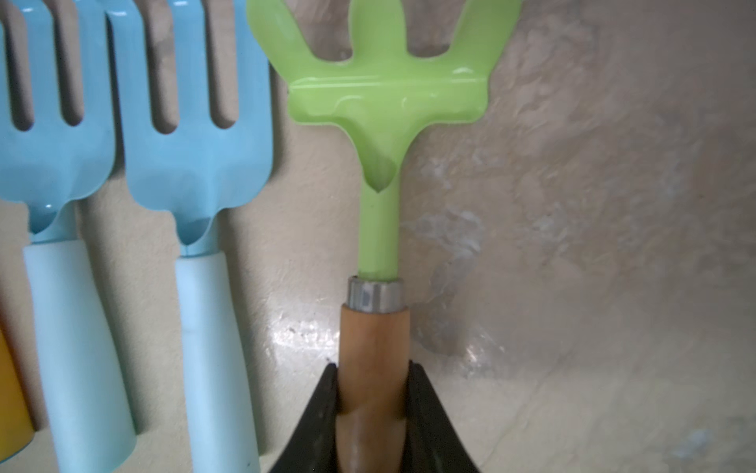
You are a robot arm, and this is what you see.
Q1. In gripper terms, how much left/right and up/down until the tool tip points at the light blue hand fork at 201,170? I need it in cm.
A1. left by 7.3; up by 6.1

Q2. gripper pushed 3cm where it points... still short of the light blue hand fork at 201,170? Answer yes or no.
A2. Yes.

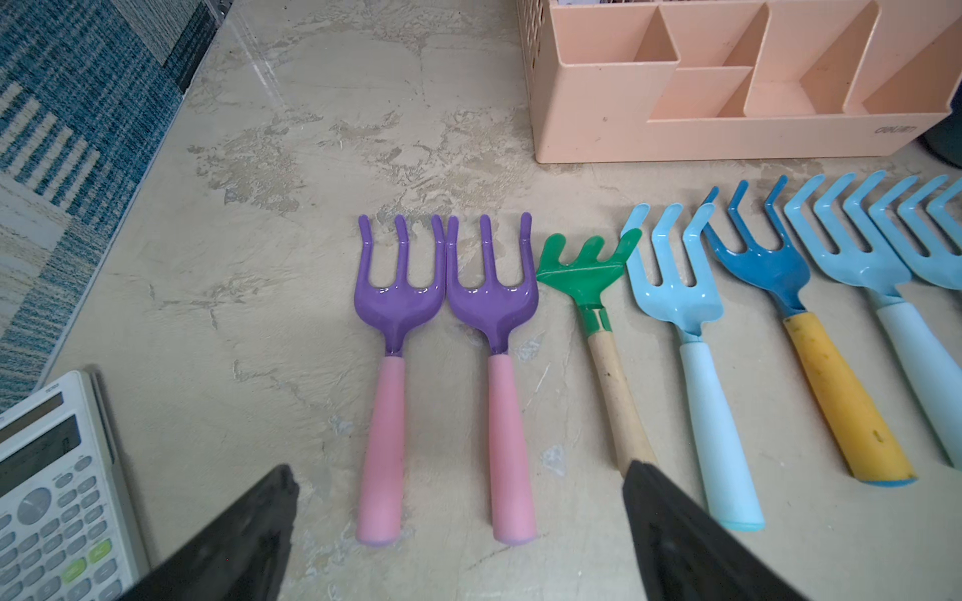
Q3. In gripper terms, how much left/right and up/down until the tool tip points at the peach file organiser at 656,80? I need it in cm.
A3. right by 13.6; up by 10.6

Q4. gripper pushed 23cm where it points... still short of the glossy purple rake at 492,307? Answer yes or no.
A4. No.

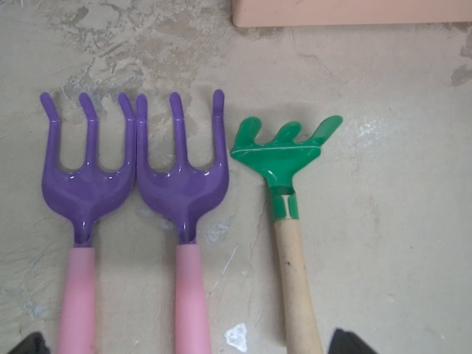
Q5. gripper pushed 6.9cm where it points... still short of the purple plastic hand rake at 83,194? Answer yes or no.
A5. Yes.

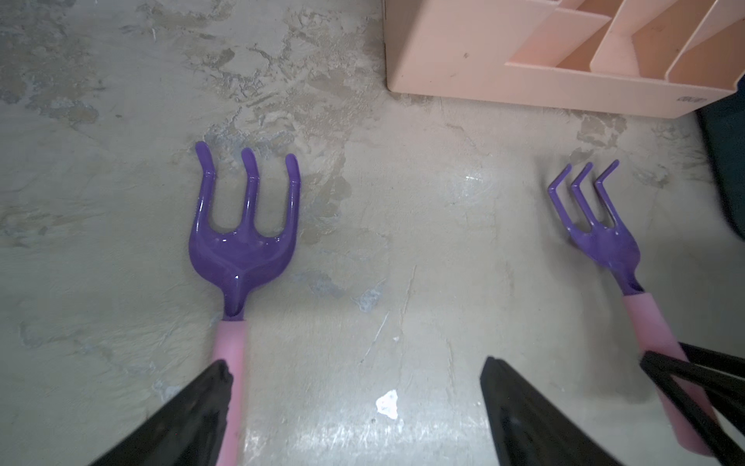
Q6. gripper pushed 5cm where it points... still short of the purple plastic hand rake at 239,259? Answer yes or no.
A6. Yes.

